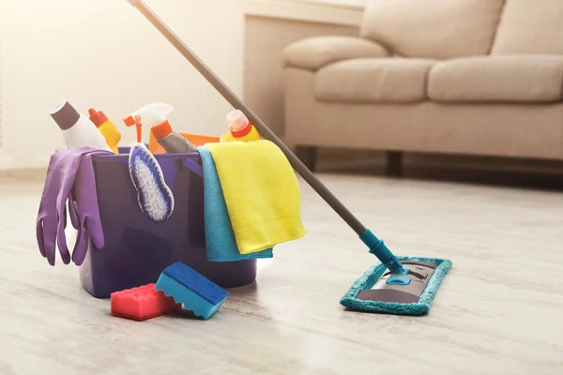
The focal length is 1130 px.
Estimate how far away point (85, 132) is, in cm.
196.9
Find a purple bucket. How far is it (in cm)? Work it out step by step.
Location: (149, 238)
Endpoints: (100, 212), (254, 264)
Size in the image = √((254 − 100)² + (264 − 212)²) = 163 px
True size ≈ 27.9 cm
Distance from the camera = focal length × true size ÷ size in the image = 1130 × 27.9 ÷ 163 = 193.4 cm
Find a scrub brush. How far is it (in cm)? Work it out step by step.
Location: (150, 185)
Endpoints: (135, 143), (163, 221)
Size in the image = √((163 − 135)² + (221 − 143)²) = 83 px
True size ≈ 13.7 cm
Distance from the camera = focal length × true size ÷ size in the image = 1130 × 13.7 ÷ 83 = 186.5 cm
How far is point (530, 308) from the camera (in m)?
1.921
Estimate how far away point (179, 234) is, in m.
1.956
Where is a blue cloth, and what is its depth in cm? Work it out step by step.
Location: (220, 217)
Endpoints: (198, 147), (234, 261)
Size in the image = √((234 − 198)² + (261 − 147)²) = 120 px
True size ≈ 20.4 cm
Distance from the camera = focal length × true size ÷ size in the image = 1130 × 20.4 ÷ 120 = 192.1 cm
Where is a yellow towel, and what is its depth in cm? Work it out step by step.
Location: (259, 193)
Endpoints: (238, 142), (278, 243)
Size in the image = √((278 − 238)² + (243 − 142)²) = 109 px
True size ≈ 19.0 cm
Distance from the camera = focal length × true size ÷ size in the image = 1130 × 19.0 ÷ 109 = 197.0 cm
